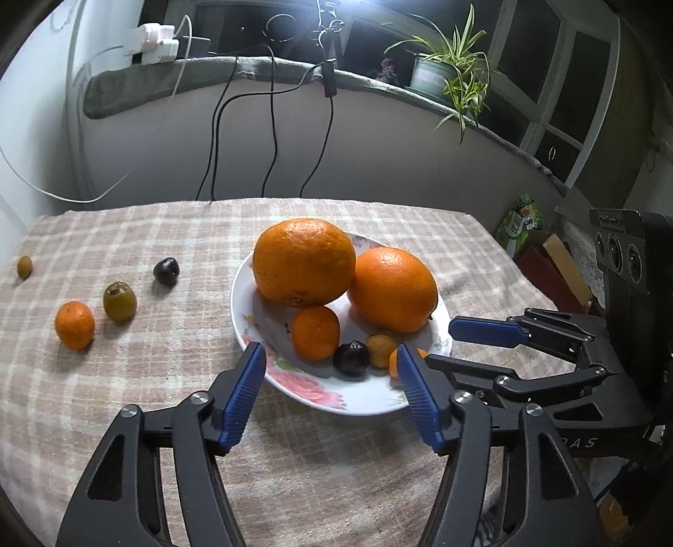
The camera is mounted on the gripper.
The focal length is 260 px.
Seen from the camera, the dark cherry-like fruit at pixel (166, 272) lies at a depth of nineteen centimetres.
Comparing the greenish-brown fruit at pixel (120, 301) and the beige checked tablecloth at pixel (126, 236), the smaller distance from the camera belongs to the greenish-brown fruit.
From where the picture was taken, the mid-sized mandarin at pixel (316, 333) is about seventeen centimetres away.
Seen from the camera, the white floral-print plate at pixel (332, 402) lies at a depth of fourteen centimetres.
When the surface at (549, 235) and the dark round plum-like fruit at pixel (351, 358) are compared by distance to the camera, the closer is the dark round plum-like fruit at pixel (351, 358).
